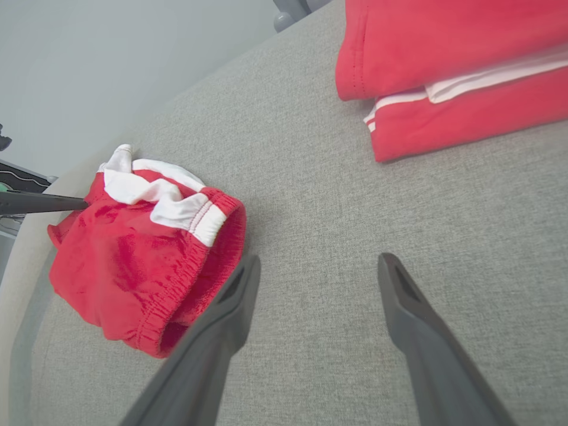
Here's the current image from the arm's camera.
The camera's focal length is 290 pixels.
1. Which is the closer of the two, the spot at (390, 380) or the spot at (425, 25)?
spot at (390, 380)
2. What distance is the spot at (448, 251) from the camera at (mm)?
136
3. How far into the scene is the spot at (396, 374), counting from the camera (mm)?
133
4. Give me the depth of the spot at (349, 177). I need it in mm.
182
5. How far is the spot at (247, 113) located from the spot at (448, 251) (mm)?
211
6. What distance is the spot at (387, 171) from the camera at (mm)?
169
